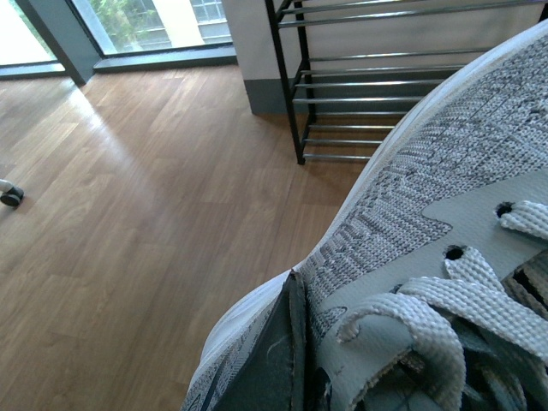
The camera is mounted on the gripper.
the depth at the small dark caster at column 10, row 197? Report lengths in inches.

39.3 in, roughly.

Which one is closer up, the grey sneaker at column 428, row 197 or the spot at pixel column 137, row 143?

The grey sneaker at column 428, row 197 is closest.

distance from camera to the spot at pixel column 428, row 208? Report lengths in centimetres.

It's about 8.0 cm away.

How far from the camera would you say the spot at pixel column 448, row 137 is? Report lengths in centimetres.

The depth is 9.1 cm.

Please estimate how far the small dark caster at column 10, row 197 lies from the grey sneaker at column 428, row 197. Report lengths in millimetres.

About 1225 mm.

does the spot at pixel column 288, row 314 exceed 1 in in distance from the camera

Yes

